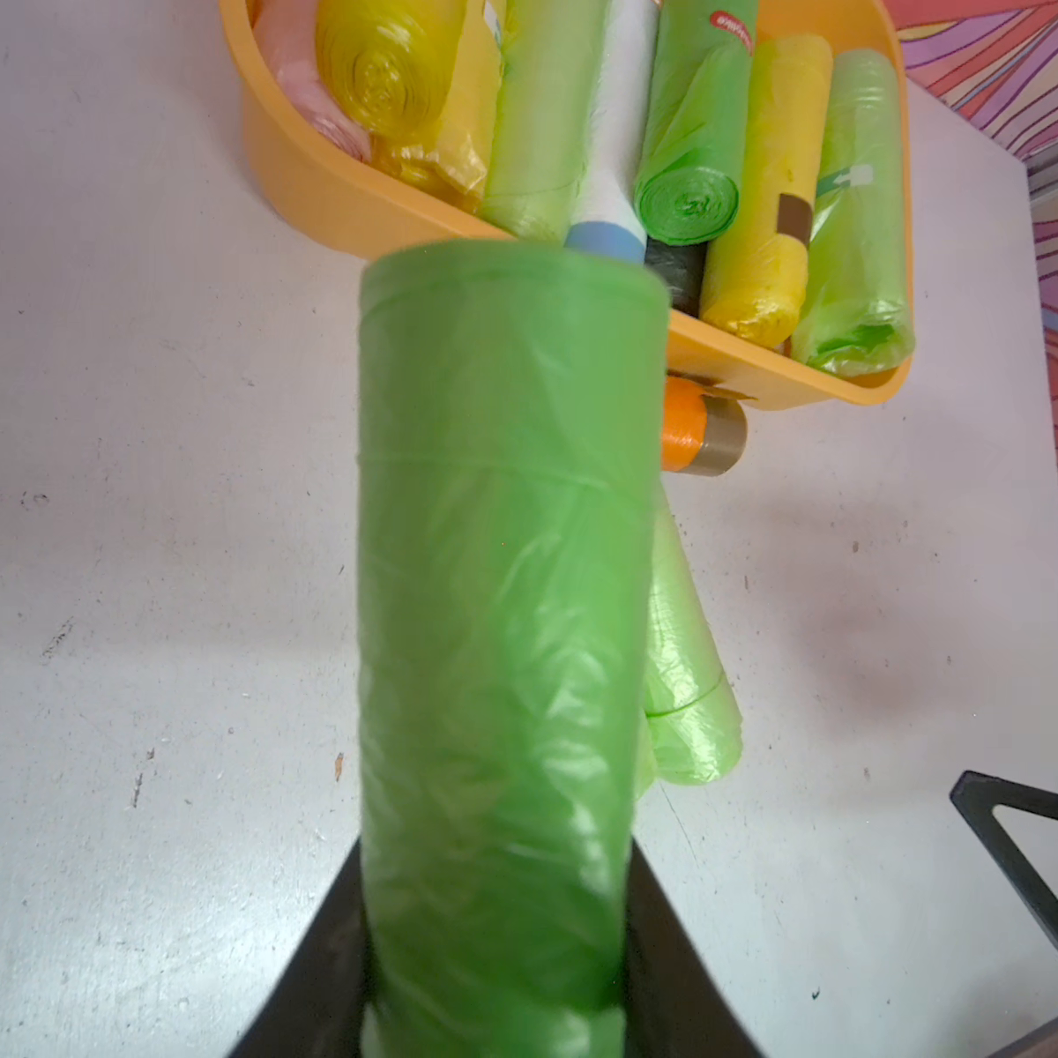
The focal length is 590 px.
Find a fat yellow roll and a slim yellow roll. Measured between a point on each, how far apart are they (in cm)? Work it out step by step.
Fat yellow roll: at (437, 160), depth ≈ 21.6 cm
Slim yellow roll: at (384, 41), depth ≈ 17.6 cm
Difference across the image ≈ 1.7 cm
Depth difference = 21.6 - 17.6 = 4.0 cm
Distance = √(difference across the image² + depth difference²) = √(1.7² + 4.0²) = 4.3 cm
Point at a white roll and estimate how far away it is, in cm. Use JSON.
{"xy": [608, 229], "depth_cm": 26.4}
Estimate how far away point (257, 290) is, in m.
0.235
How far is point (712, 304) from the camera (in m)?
0.269
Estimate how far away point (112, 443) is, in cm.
20.7
